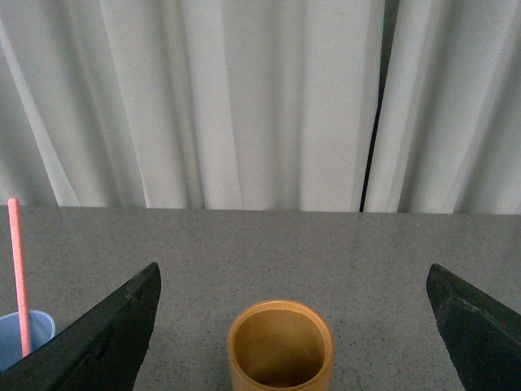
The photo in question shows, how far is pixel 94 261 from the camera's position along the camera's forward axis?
538mm

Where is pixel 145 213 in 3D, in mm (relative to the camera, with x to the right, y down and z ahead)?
(-240, 28, 674)

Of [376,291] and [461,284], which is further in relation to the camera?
[376,291]

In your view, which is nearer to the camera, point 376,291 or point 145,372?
point 145,372

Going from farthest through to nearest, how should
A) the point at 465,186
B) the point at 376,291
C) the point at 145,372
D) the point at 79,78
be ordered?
the point at 465,186 > the point at 79,78 > the point at 376,291 > the point at 145,372

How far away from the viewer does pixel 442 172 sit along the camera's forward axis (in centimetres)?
60.2

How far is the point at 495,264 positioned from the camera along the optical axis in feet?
1.676

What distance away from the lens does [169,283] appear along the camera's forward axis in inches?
19.21

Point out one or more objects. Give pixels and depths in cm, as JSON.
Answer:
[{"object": "stick", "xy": [18, 273], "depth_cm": 29.2}, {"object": "bamboo holder", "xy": [281, 346], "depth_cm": 30.1}, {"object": "cup", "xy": [18, 338], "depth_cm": 31.0}]

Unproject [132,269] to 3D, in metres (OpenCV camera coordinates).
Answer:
(-0.204, 0.113, 0.517)

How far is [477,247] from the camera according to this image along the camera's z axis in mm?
552

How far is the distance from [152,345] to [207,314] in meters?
0.077

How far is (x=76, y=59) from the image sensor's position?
547 mm

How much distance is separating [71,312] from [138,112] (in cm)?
33.2

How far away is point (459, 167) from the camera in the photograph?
0.586 m

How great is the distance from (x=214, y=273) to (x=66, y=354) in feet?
1.476

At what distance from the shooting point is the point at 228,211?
2.210 ft

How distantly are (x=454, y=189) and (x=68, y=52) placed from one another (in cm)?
72.6
